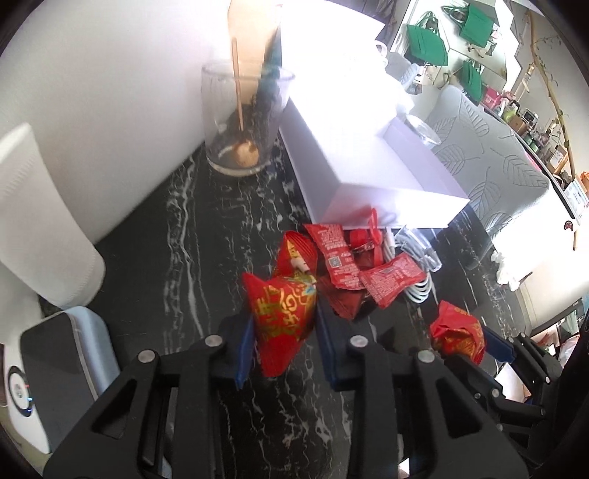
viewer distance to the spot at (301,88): 0.288 m.
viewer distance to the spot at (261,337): 0.098 m.
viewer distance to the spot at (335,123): 0.347 m.
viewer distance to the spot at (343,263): 0.176 m.
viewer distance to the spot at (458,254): 0.247 m.
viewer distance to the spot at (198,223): 0.186 m.
